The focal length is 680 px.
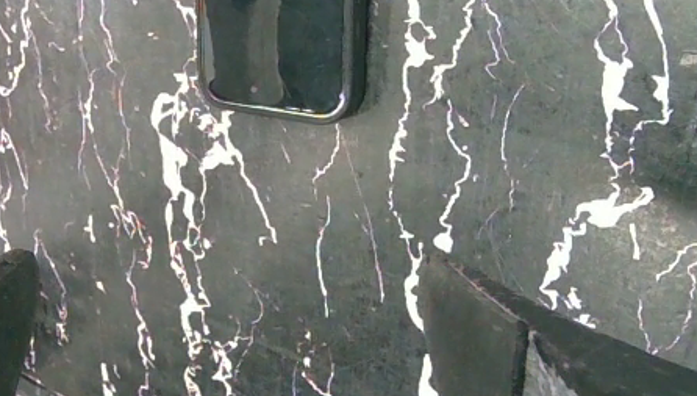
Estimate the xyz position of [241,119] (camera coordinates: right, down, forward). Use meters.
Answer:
(-0.047, -0.034, 0.292)

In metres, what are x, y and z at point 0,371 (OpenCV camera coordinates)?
(-0.066, 0.033, 0.122)

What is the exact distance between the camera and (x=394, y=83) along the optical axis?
250 mm

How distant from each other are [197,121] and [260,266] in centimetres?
7.3

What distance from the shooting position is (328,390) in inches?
11.96

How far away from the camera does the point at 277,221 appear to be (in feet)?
0.968

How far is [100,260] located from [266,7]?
19.3cm

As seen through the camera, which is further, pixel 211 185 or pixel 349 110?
pixel 211 185

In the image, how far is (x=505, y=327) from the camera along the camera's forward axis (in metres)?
0.103

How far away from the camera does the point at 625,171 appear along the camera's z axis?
217 mm

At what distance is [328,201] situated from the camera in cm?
27.8

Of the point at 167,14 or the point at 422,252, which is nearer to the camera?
the point at 422,252

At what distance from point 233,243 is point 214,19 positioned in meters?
0.103

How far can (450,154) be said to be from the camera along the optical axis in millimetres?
245

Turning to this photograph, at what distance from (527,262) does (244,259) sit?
0.130 metres

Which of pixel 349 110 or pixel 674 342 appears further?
pixel 349 110

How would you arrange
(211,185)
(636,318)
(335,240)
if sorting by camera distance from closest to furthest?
(636,318), (335,240), (211,185)

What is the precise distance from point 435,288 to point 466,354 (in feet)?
0.073

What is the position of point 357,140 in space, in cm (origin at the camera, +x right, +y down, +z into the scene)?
(0.2, -2.2, 26.4)

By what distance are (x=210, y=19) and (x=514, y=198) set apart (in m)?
0.139

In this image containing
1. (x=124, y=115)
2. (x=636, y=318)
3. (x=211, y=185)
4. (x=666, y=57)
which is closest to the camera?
(x=666, y=57)

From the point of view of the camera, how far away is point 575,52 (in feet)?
0.707

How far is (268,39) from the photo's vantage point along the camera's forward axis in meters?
0.261
